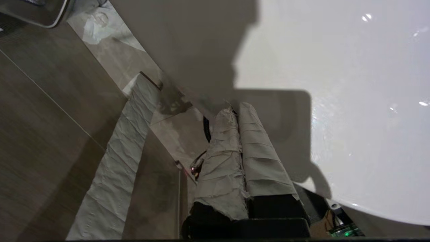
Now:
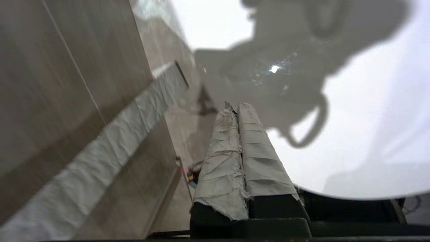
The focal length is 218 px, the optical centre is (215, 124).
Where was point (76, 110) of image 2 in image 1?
[72, 142]
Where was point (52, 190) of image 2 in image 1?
[89, 204]
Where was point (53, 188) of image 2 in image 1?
[89, 202]
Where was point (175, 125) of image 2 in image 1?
[163, 132]
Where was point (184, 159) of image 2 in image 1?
[184, 160]
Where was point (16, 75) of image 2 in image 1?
[9, 123]
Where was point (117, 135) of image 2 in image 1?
[120, 146]
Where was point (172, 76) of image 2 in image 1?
[143, 84]
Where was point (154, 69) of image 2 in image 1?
[124, 87]
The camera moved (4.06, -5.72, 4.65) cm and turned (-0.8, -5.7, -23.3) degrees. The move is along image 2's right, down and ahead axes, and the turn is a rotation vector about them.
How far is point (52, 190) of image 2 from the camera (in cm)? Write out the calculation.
In image 1: (89, 204)
Lens distortion: small
Corrected for the turn = (89, 204) rotated by (0.8, 5.7, 23.3) degrees = (97, 148)
Parallax in x = 97 - 52 = 45 px
Pixels from centre = 97 - 215 = -118 px
Depth = (focal length · move right - pixels from centre · move ahead) / parallax = (218 · 4.06 - (-118) · 4.65) / 45 = (885.08 - (-548.7)) / 45 = 1433.78 / 45 = 31.9 cm
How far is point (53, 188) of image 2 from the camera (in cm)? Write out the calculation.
In image 1: (89, 202)
Lens distortion: small
Corrected for the turn = (89, 202) rotated by (0.8, 5.7, 23.3) degrees = (98, 146)
Parallax in x = 98 - 53 = 45 px
Pixels from centre = 98 - 215 = -117 px
Depth = (focal length · move right - pixels from centre · move ahead) / parallax = (218 · 4.06 - (-117) · 4.65) / 45 = (885.08 - (-544.05)) / 45 = 1429.13 / 45 = 31.8 cm
